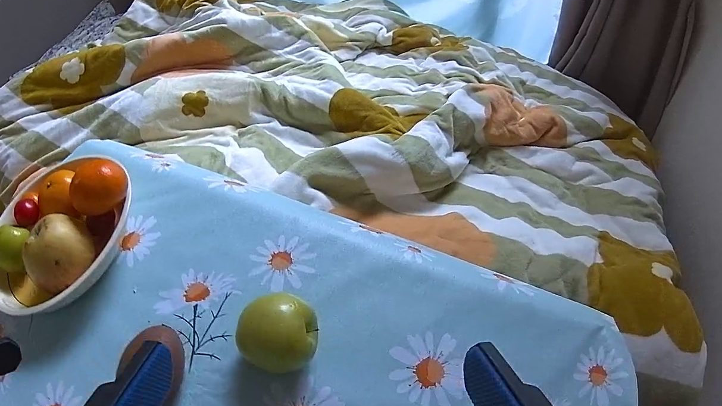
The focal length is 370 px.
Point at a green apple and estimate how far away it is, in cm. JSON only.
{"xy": [277, 331], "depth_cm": 22.0}
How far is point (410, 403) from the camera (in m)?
0.233
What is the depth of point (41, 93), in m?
0.734
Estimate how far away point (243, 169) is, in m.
0.588
